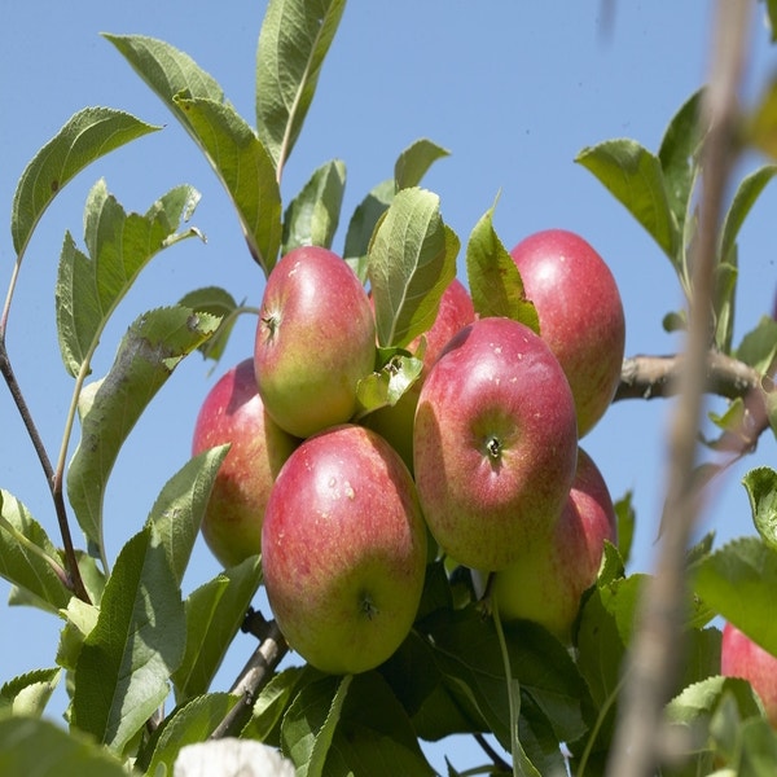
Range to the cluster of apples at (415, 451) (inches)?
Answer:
23.7 in
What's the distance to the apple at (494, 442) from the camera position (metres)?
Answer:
0.587 m
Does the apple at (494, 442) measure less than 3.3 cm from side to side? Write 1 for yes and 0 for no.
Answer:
0
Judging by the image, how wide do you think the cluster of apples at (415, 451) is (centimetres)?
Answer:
15.0 cm
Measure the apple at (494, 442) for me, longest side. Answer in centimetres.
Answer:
8.0 cm
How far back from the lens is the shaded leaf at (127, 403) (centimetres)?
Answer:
64.2 cm
